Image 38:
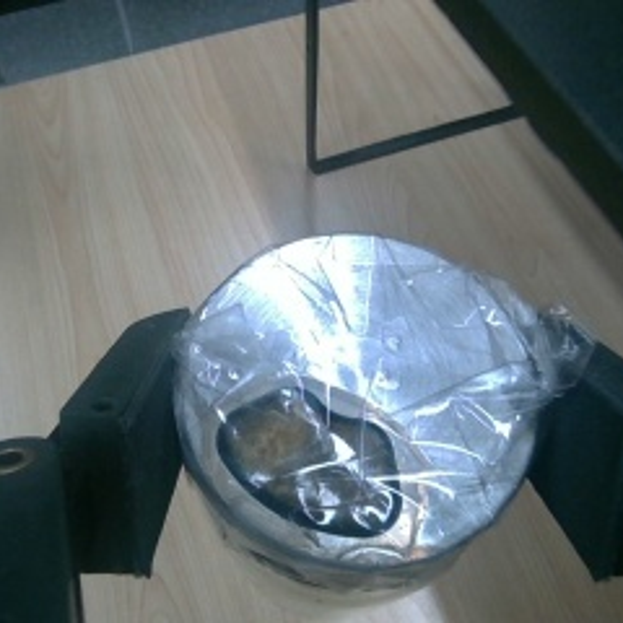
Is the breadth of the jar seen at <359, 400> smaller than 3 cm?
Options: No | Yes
No
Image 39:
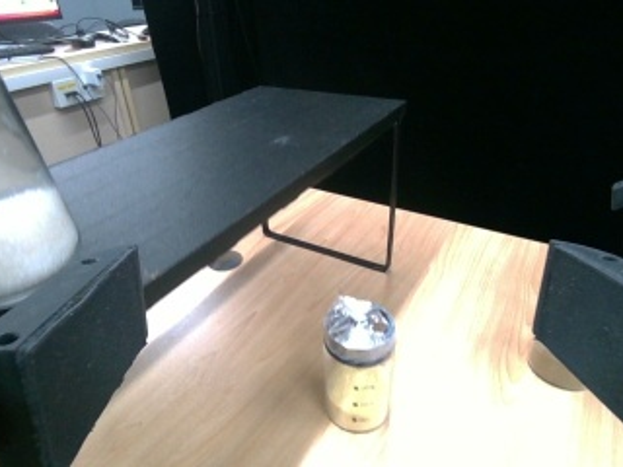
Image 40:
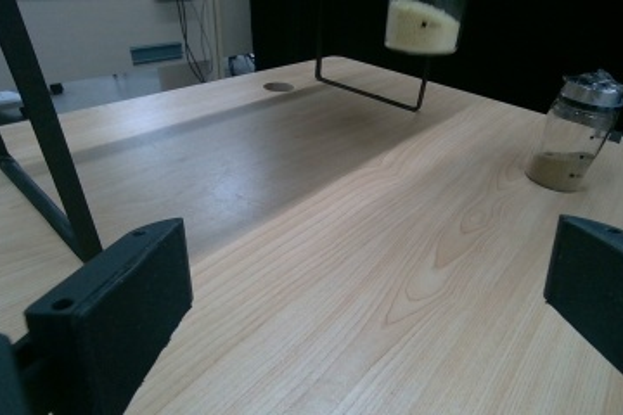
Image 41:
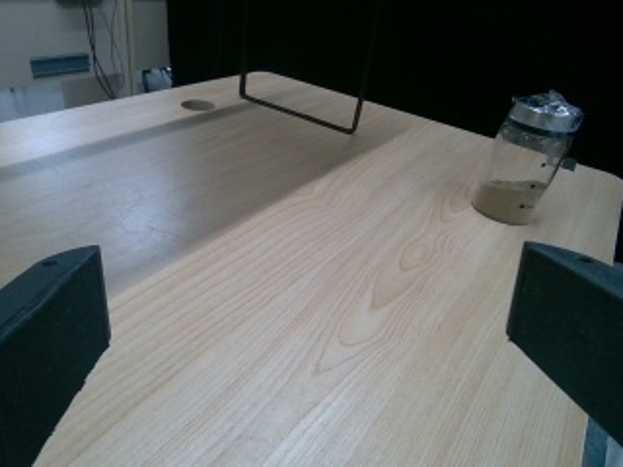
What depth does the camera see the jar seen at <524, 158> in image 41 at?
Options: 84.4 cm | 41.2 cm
41.2 cm
